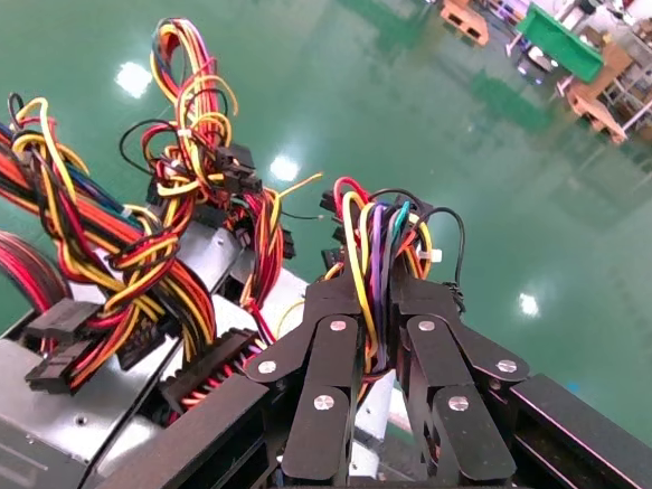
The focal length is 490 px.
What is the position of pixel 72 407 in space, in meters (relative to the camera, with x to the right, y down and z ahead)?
(-0.113, 0.073, 0.219)

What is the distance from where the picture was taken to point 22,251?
23.2 centimetres

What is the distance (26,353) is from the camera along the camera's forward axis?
0.225 m

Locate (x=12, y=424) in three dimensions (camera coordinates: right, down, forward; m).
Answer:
(-0.132, 0.076, 0.207)

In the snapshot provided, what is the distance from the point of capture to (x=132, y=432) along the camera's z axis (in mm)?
231

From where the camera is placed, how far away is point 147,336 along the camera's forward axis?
233 millimetres

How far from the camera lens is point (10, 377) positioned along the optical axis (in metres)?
0.216

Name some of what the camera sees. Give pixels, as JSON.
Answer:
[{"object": "wires", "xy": [377, 234]}]

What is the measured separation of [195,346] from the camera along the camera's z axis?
0.784ft

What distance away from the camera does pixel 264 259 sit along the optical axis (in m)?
0.300

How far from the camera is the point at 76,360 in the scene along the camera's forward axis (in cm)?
21.2
